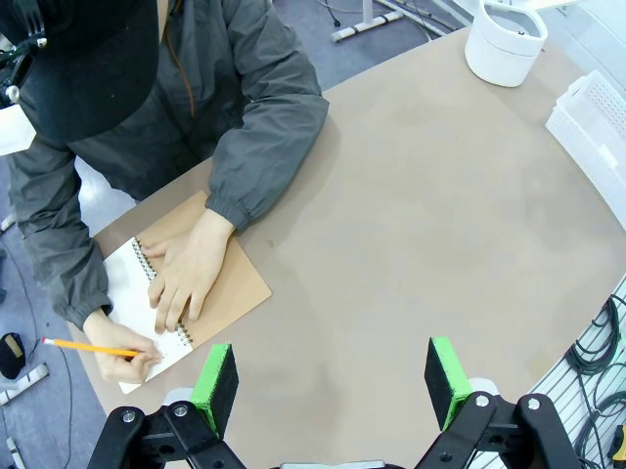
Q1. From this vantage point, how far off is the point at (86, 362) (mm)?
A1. Approx. 471 millimeters.

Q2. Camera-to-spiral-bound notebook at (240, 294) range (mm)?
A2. Approx. 490 millimeters.

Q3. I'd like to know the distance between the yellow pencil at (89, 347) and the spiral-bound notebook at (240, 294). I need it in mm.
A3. Approx. 235 millimeters.

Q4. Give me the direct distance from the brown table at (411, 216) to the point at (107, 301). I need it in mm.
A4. Approx. 479 millimeters.

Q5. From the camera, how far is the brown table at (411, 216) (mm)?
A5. Approx. 511 millimeters.

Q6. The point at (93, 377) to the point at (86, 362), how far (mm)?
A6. Approx. 29 millimeters.

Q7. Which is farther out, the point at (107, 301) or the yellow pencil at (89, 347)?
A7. The point at (107, 301).

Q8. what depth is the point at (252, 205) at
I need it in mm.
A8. Approx. 476 millimeters.

